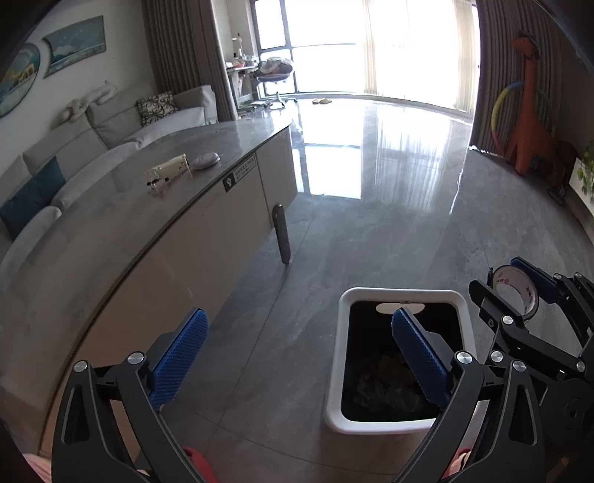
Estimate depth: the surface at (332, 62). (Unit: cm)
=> 272.0 cm
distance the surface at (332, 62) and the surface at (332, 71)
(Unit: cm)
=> 16.4 cm
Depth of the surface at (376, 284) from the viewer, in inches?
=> 25.7 in
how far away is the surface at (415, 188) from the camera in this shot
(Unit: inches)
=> 39.8 in
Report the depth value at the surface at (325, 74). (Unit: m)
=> 2.908 m
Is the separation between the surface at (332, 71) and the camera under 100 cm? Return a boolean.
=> false
